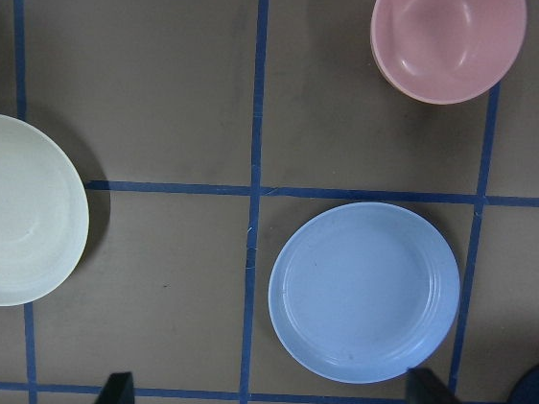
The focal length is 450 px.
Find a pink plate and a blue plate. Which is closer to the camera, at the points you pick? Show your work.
Pink plate: pixel (444, 44), depth ≈ 43.2 cm
Blue plate: pixel (364, 286), depth ≈ 48.6 cm
Comparison: 43.2 < 48.6
Closer to the camera: pink plate
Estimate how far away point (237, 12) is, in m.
0.438
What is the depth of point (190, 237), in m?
0.481
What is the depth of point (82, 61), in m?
0.449
